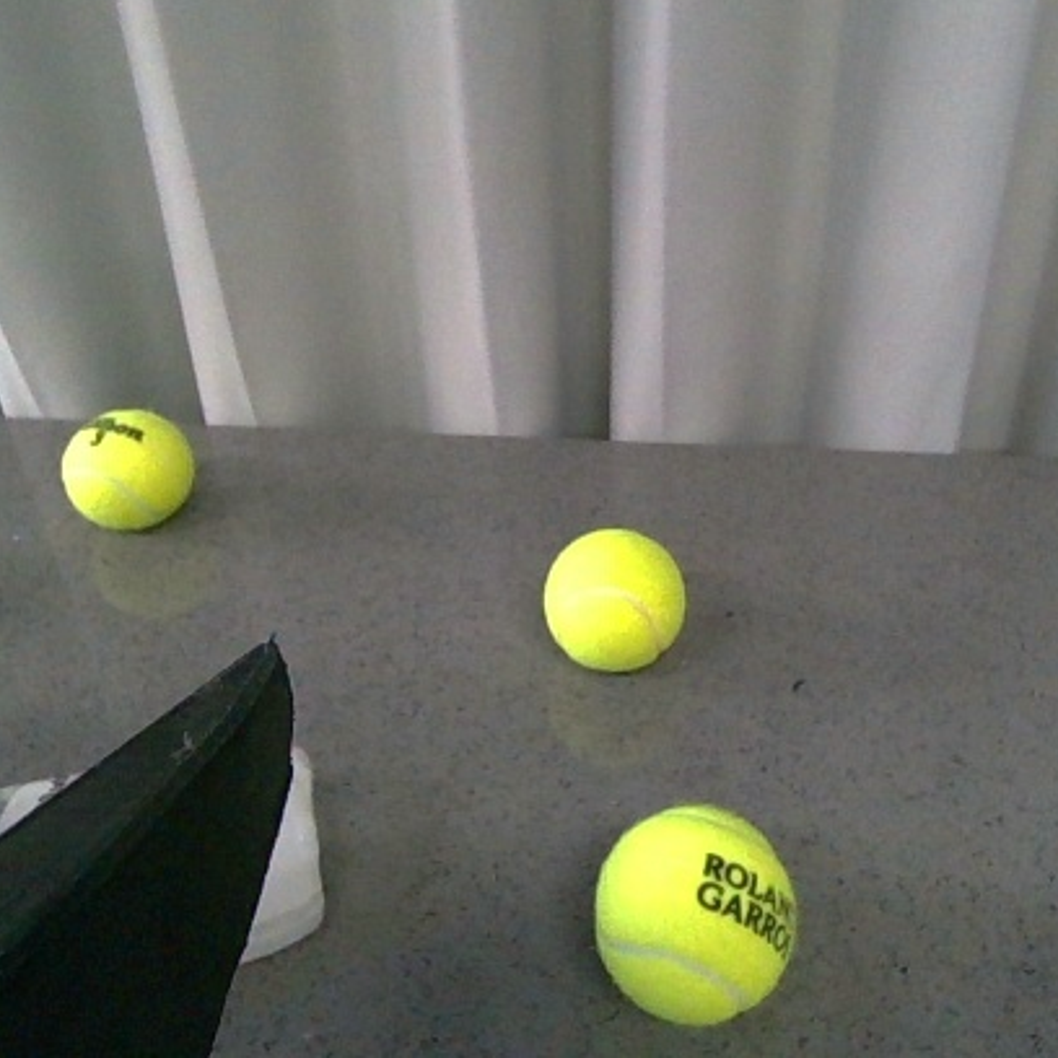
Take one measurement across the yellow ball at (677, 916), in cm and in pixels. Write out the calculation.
Real size ≈ 6.4 cm
Opposite edges: (597, 916), (797, 916)
Size in the image = 797 − 597 = 200 px
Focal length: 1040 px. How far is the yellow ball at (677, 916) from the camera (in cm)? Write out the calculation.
Distance = focal length × real size / size in the image = 1040 × 6.4 / 200 = 33.3 cm
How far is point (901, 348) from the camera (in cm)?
66.1
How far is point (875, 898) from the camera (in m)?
0.392
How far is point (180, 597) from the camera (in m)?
0.548
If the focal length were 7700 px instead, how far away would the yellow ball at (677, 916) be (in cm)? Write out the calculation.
Distance = focal length × real size / size in the image = 7700 × 6.4 / 200 = 246.4 cm
